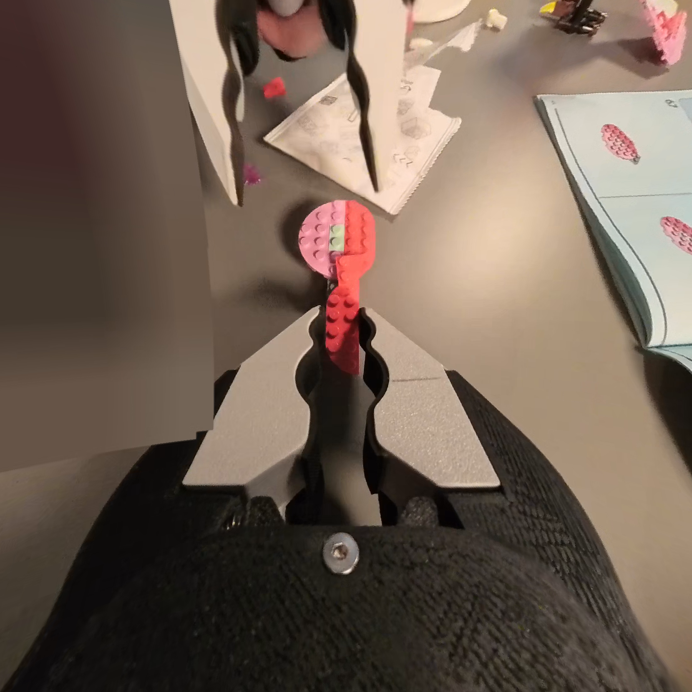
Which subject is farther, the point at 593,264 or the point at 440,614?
the point at 593,264

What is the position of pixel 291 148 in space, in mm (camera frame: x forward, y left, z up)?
(194, 35, 126)

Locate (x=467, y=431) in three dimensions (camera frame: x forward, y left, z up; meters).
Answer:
(0.076, -0.030, -0.021)

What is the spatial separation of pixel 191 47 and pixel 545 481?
17.7 cm

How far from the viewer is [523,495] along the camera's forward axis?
63mm

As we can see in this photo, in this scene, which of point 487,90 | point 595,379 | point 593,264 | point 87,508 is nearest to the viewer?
point 87,508

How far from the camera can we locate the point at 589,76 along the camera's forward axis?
23.7cm

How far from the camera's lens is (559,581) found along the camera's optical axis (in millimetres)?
51

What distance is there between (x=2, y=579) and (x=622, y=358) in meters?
0.298

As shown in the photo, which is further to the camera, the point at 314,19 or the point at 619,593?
the point at 314,19

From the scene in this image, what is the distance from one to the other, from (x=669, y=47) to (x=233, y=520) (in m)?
0.405

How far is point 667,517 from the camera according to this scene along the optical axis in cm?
13.8

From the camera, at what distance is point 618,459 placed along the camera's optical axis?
5.73 inches

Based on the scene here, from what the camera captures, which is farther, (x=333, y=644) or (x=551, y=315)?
(x=551, y=315)

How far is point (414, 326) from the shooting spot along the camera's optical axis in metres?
0.167

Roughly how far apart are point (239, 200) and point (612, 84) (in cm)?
30.2

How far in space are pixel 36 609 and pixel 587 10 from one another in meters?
0.514

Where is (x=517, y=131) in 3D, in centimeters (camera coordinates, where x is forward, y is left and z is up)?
(21.6, -12.2, 15.3)

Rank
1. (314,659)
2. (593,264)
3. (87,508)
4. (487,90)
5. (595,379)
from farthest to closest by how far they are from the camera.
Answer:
(487,90), (593,264), (595,379), (87,508), (314,659)

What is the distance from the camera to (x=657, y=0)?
0.738 feet

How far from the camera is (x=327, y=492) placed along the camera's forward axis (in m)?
0.140

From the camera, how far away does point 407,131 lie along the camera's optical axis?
0.684 feet

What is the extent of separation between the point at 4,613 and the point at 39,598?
0.042 feet
